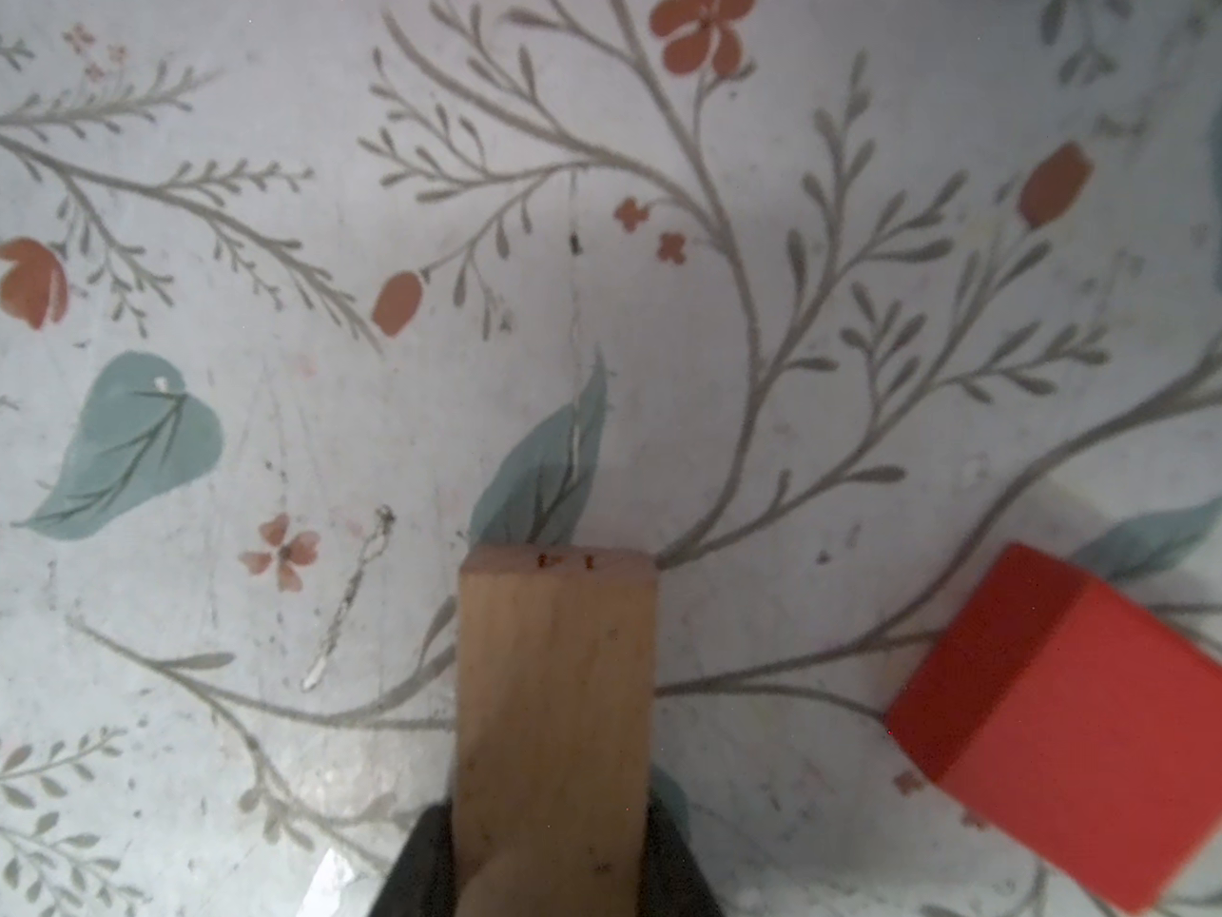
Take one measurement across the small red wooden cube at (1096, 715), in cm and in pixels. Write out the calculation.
Physical size: about 3.0 cm
Edge pixels: (1011, 837), (1162, 623)
Size in the image = sqrt((1162 - 1011)^2 + (837 - 623)^2) = 262 px
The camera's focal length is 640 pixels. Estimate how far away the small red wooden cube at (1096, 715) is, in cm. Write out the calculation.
Depth = focal length * physical size / size in the image = 640 * 3.0 / 262 = 7.3 cm
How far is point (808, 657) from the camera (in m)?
0.091
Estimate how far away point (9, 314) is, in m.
0.091
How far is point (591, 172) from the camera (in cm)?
8.3
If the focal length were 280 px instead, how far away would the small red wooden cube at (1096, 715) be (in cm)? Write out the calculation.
Depth = focal length * physical size / size in the image = 280 * 3.0 / 262 = 3.2 cm
